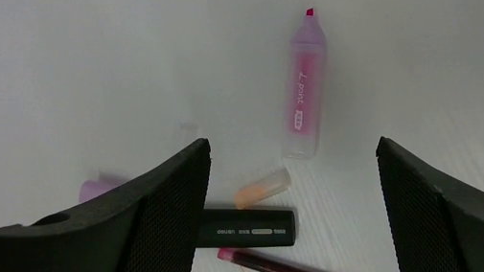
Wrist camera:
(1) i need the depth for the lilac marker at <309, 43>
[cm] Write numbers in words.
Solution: twenty-six centimetres
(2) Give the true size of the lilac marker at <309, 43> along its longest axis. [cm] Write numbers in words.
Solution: eleven centimetres
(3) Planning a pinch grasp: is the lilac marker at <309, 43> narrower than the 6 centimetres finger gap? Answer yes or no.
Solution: yes
